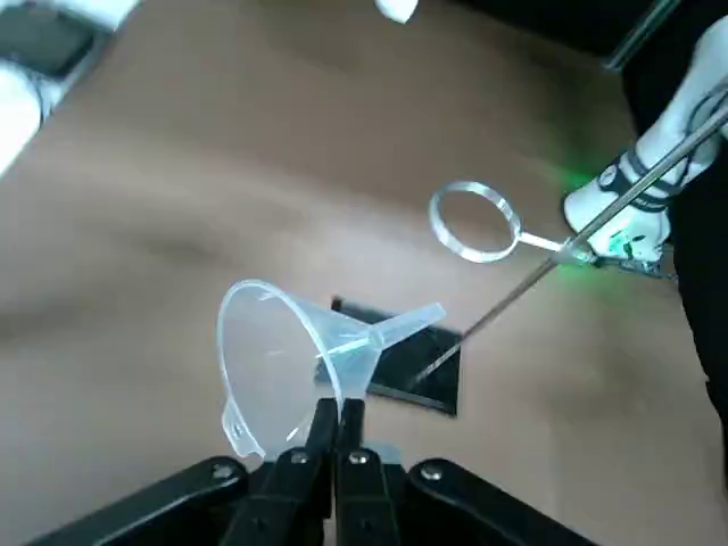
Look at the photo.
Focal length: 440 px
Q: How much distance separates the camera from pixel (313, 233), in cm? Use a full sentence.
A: The distance between the camera and pixel (313, 233) comes out to 72.4 cm.
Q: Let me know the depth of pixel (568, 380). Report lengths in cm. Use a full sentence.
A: Pixel (568, 380) lies at roughly 71.6 cm from the camera.
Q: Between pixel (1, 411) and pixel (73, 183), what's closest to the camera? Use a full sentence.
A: Pixel (1, 411) and pixel (73, 183) differ in depth, and the closer of them is pixel (1, 411).
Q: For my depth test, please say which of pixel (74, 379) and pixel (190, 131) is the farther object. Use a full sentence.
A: Of pixel (74, 379) and pixel (190, 131), the one with the larger depth is pixel (190, 131).
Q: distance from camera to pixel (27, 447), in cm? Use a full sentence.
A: The photo places pixel (27, 447) at a depth of 48.6 cm.
